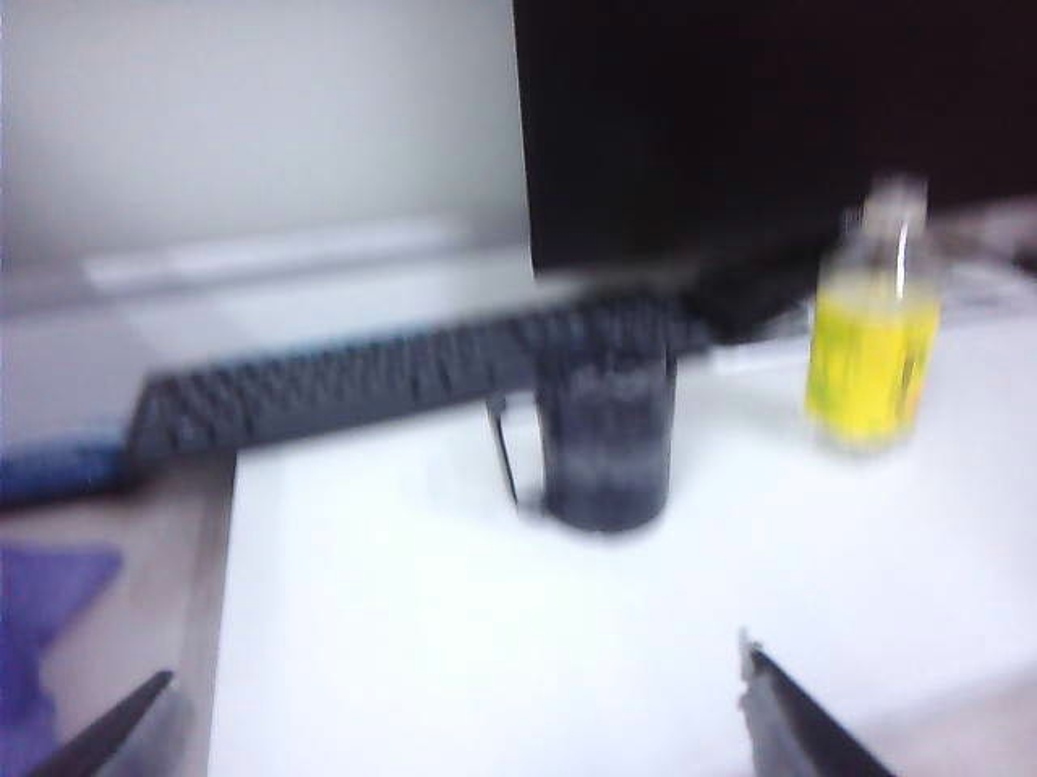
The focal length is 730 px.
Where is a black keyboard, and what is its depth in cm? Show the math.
Pixel: (232, 405)
Endpoints: (131, 425), (696, 317)
Apparent size = √((696 − 131)² + (425 − 317)²) = 575 px
Real size ≈ 43.4 cm
Distance = focal length × real size / apparent size = 730 × 43.4 / 575 = 55.1 cm
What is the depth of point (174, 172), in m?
0.568
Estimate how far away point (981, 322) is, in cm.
62.8
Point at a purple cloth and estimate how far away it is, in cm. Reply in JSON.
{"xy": [44, 583], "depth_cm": 45.9}
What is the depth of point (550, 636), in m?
0.354
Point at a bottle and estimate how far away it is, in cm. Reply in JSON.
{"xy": [877, 308], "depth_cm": 41.4}
